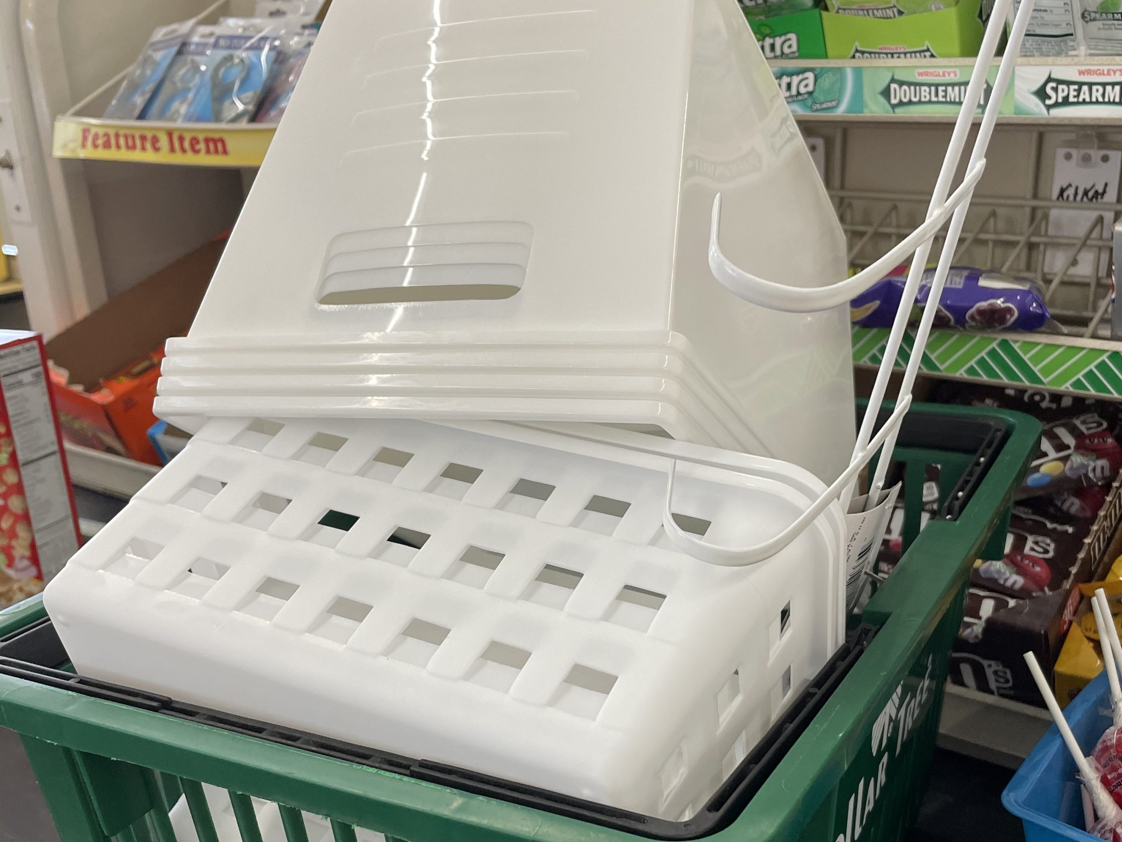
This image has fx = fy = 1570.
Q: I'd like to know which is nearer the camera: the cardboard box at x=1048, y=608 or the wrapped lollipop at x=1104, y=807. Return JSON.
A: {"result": "wrapped lollipop"}
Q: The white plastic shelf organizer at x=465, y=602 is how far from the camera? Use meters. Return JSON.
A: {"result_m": 0.49}
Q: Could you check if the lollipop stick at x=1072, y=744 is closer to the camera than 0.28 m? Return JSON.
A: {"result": false}
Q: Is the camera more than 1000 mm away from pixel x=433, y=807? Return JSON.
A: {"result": false}
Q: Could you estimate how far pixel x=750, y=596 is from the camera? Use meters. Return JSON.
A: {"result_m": 0.48}
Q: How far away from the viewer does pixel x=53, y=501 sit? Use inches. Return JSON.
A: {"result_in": 40}
